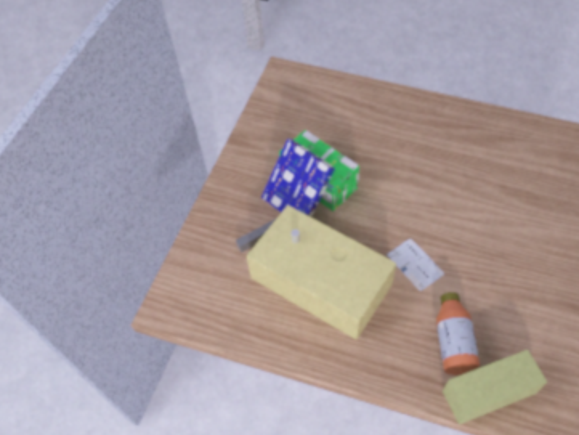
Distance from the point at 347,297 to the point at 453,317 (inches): 6
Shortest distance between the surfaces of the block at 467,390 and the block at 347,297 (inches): 6
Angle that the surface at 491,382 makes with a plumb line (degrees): 90
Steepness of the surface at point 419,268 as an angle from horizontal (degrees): 0
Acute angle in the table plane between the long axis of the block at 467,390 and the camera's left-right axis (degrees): 19
